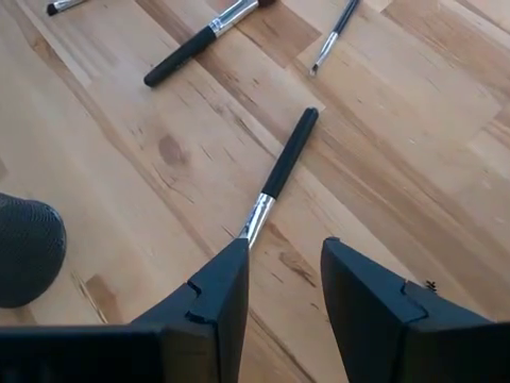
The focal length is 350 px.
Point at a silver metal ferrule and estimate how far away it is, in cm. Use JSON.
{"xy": [258, 214], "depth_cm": 23.4}
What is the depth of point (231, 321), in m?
0.07
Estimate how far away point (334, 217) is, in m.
0.23
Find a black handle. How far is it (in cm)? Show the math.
Location: (200, 42)
Edge pixels: (145, 84), (212, 32)
Apparent span = sqrt((212 - 145)^2 + (84 - 32)^2) = 85 px
True span: about 7.1 cm
Distance = focal length * true span / apparent span = 350 * 7.1 / 85 = 29.2 cm
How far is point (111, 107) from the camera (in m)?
0.29
